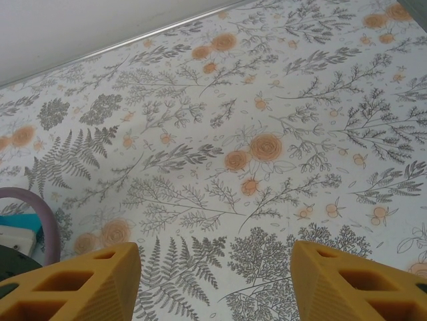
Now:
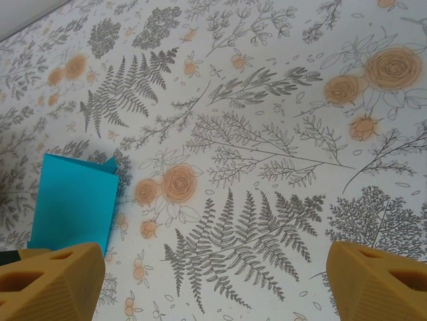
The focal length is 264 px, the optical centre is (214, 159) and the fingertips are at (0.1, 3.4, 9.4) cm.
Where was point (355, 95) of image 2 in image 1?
[244, 164]
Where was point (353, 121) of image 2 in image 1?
[244, 182]
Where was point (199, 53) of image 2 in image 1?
[135, 131]
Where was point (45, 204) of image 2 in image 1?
out of view
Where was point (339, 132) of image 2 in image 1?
[235, 189]
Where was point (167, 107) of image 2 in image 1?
[108, 172]
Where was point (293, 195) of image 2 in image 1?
[205, 238]
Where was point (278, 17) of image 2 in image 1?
[194, 108]
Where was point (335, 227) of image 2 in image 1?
[234, 259]
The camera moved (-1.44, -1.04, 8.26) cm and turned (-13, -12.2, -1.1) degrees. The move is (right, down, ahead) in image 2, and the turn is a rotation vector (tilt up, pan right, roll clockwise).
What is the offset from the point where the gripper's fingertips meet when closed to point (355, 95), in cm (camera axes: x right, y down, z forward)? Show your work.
In image 1: (244, 164)
Lens distortion: small
Without the rotation = (244, 164) rotated by (13, 12.2, 1.1) degrees = (305, 103)
Parallax in x = 305 − 355 = -50 px
Pixels from centre = 305 − 214 = 91 px
Depth = (focal length × move right − pixels from centre × move ahead) ÷ parallax = (264 × (-1.44) − 91 × 8.26) ÷ (-50) = (-380.16 − 751.66) ÷ (-50) = -1131.82 ÷ (-50) = 22.6 cm
Right of the camera ≈ 12.2 cm
Down from the camera ≈ -5.6 cm
From the fingertips = (right, down, depth) − fingertips = (12.2, -5.6, 22.6) − (0.1, 3.4, 9.4) = (12.1, -9.0, 13.2) cm
Would the fingertips close on that exact spot? no
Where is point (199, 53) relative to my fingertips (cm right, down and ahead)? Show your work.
In image 1: (135, 131)
Lens distortion: small
Without the rotation = (135, 131) rotated by (13, 12.2, 1.1) degrees = (192, 69)
Parallax in y = 69 − 53 = 16 px
Pixels from centre = 69 − 159 = -90 px
Depth = (focal length × move down − pixels from centre × move ahead) ÷ parallax = (264 × (-1.04) − (-90) × 8.26) ÷ 16 = (-274.56 − (-743.4)) ÷ 16 = 468.84 ÷ 16 = 29.3 cm
Right of the camera = (x − centre x) × depth ÷ focal length = (199 − 214) × 29.3 ÷ 264 = -1.7 cm
Down from the camera = (y − centre y) × depth ÷ focal length = (53 − 159) × 29.3 ÷ 264 = -11.8 cm
From the fingertips = (right, down, depth) − fingertips = (-1.7, -11.8, 29.3) − (0.1, 3.4, 9.4) = (-1.8, -15.2, 19.9) cm
Would the fingertips close on that exact spot? no
